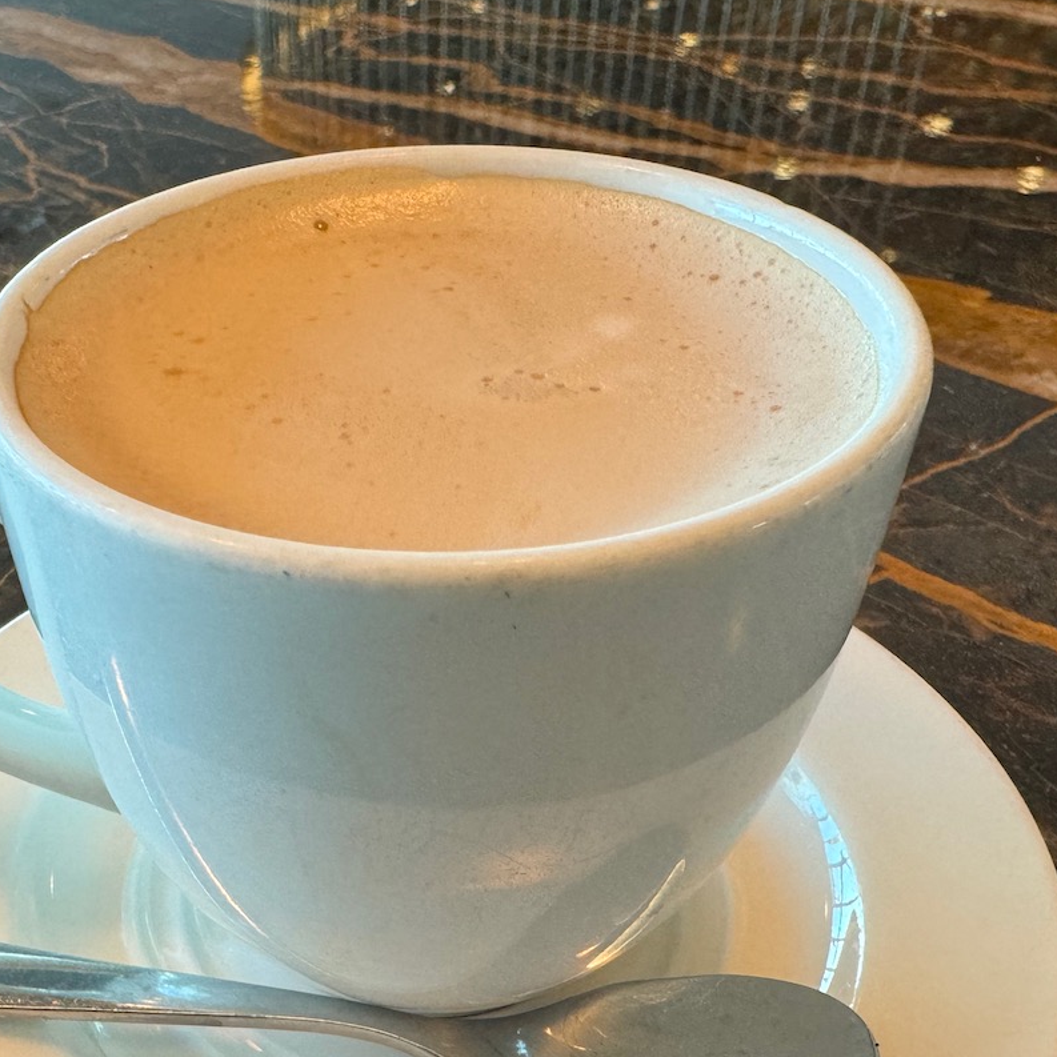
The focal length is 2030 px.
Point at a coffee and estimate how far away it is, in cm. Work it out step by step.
Pixel: (443, 359)
Edges: (17, 359), (875, 365)
Span in pixels = sqrt((875 - 17)^2 + (365 - 359)^2) = 858 px
Real span: about 10.2 cm
Depth = focal length * real span / span in pixels = 2030 * 10.2 / 858 = 24.1 cm
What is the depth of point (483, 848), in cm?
20.6
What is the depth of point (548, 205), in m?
0.27
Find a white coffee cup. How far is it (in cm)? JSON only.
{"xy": [379, 667], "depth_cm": 18.9}
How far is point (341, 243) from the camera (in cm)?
26.4
